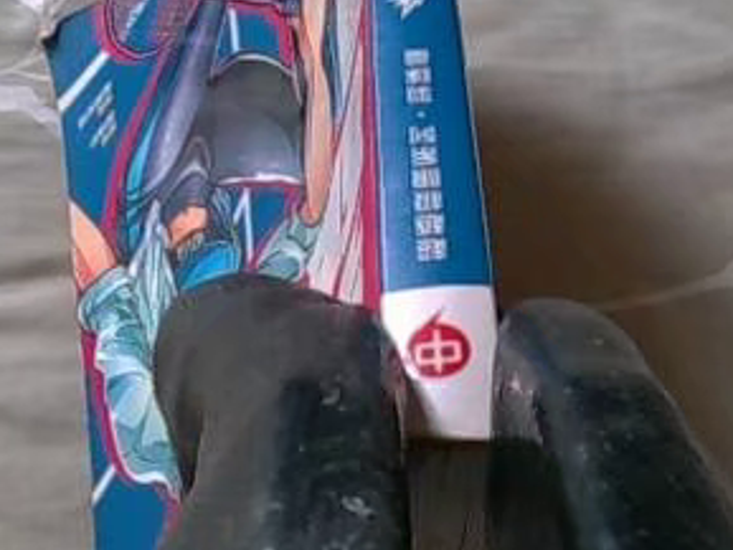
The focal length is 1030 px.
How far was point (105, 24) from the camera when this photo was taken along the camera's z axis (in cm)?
28.4

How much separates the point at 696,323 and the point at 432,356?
0.148 meters

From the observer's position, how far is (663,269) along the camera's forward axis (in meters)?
0.239

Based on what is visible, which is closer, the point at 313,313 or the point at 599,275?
the point at 313,313

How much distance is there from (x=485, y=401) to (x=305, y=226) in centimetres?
7.1

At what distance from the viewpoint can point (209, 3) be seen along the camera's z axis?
0.238 m

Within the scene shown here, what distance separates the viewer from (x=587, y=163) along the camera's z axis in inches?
10.08

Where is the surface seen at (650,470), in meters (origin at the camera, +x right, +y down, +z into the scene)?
(0.019, 0.013, 0.066)

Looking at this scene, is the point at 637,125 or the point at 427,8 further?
the point at 637,125

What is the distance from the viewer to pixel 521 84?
271mm

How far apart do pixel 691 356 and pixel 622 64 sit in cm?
8.8

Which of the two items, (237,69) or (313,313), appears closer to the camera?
(313,313)

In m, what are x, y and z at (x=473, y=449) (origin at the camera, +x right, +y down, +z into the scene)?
(0.010, 0.017, 0.095)

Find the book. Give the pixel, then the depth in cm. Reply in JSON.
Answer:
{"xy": [262, 135], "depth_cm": 19.3}

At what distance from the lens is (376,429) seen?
69 millimetres

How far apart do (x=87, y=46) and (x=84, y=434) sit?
114mm

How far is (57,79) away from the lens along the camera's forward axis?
0.933 feet

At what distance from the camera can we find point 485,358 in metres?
0.099
